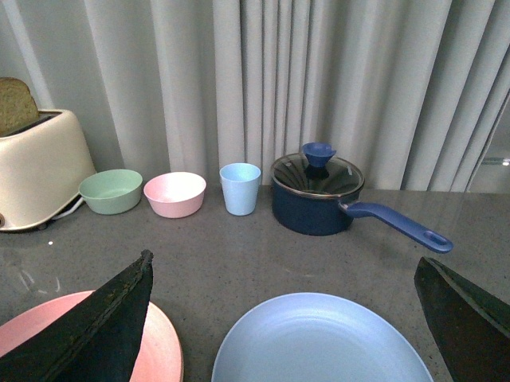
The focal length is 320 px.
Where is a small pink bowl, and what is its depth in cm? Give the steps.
Location: (174, 194)
Opposite edges: (145, 194), (203, 194)
Size in the image = 203 - 145 = 58 px
Real size ≈ 11.3 cm
Distance from the camera = focal length · real size / size in the image = 320 · 11.3 / 58 = 62.3 cm
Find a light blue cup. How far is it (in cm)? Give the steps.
Location: (240, 204)
Opposite edges: (240, 163), (240, 215)
Size in the image = 215 - 163 = 52 px
Real size ≈ 10.4 cm
Distance from the camera = focal length · real size / size in the image = 320 · 10.4 / 52 = 64.0 cm
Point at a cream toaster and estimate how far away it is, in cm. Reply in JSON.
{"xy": [45, 157], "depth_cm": 54.7}
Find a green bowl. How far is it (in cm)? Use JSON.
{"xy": [117, 185], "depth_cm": 66.6}
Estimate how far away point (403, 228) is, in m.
0.431
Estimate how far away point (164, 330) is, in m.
0.347
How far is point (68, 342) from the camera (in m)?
0.064
